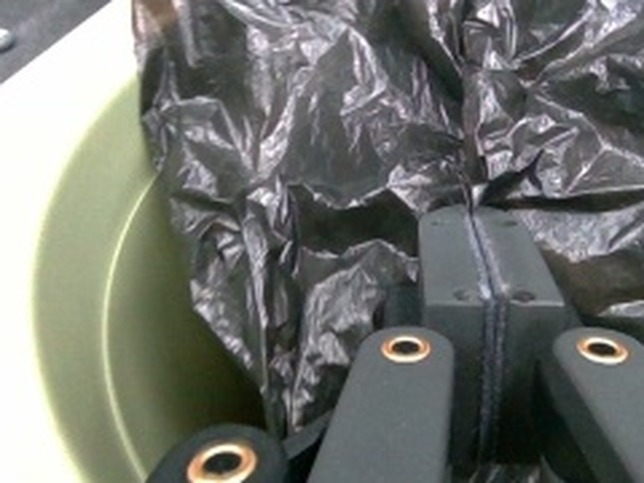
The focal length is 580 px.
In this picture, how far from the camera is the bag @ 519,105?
About 119 mm.

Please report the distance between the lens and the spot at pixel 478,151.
About 116 mm.

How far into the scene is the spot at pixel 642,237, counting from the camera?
About 95 mm.

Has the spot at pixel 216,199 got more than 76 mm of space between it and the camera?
Yes.

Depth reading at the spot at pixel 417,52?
About 140 mm.

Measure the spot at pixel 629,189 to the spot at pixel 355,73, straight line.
About 71 mm.

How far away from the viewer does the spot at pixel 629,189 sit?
About 98 mm.

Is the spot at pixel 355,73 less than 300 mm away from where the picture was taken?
Yes.

